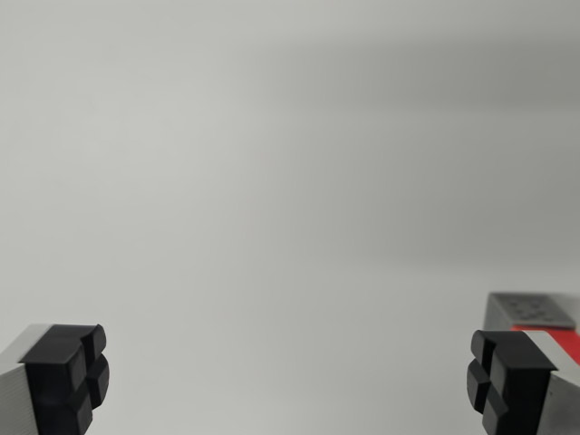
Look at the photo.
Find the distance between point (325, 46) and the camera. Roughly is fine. Around 37 centimeters.
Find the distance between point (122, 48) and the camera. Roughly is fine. Around 38 centimeters.
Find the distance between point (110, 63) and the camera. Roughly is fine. Around 38 centimeters.
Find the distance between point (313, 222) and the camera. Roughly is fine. Around 42 centimeters.
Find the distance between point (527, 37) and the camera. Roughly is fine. Around 36 centimeters.
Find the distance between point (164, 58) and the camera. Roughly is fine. Around 38 centimeters.
